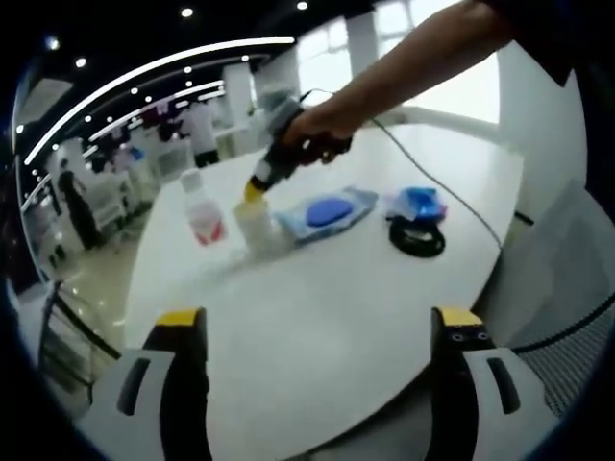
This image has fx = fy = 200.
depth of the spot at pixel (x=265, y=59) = 4313 mm
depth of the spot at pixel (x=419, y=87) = 185 mm
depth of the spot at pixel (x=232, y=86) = 4129 mm
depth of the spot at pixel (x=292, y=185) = 603 mm
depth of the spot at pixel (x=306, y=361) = 196 mm
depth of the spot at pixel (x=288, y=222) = 410 mm
